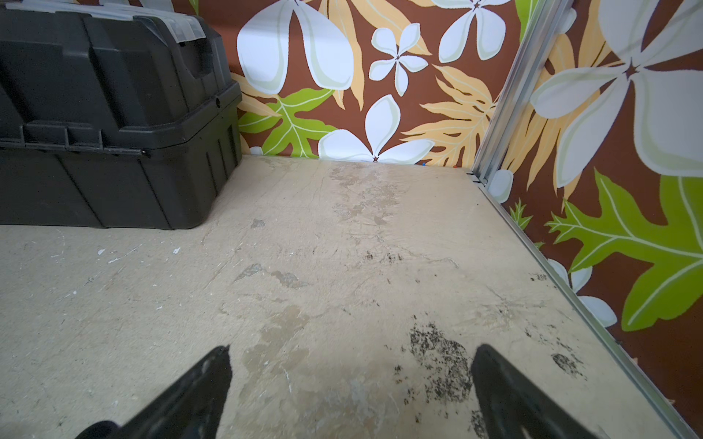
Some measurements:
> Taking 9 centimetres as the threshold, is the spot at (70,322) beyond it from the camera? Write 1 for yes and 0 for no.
1
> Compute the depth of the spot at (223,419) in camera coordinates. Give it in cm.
16.0 centimetres.
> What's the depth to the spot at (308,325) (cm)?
21.3 centimetres.
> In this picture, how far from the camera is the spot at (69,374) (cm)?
17.2 centimetres.
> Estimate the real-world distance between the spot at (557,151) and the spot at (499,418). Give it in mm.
417 millimetres.
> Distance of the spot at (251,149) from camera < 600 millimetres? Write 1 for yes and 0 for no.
1
